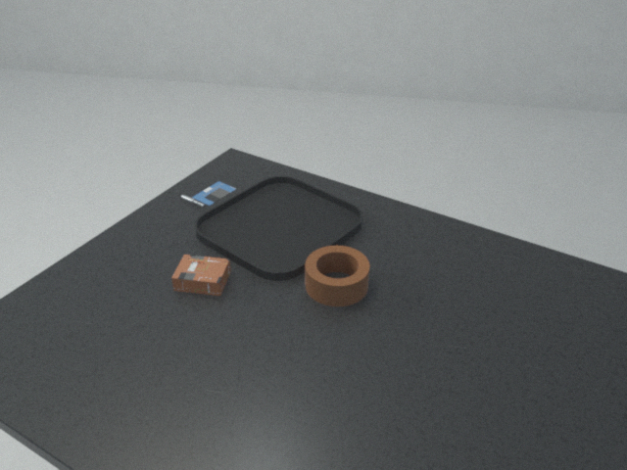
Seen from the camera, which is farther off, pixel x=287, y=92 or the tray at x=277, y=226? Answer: Of pixel x=287, y=92 and the tray at x=277, y=226, the camera is farther from pixel x=287, y=92.
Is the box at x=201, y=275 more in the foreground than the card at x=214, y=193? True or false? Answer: true
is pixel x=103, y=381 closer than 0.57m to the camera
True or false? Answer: false
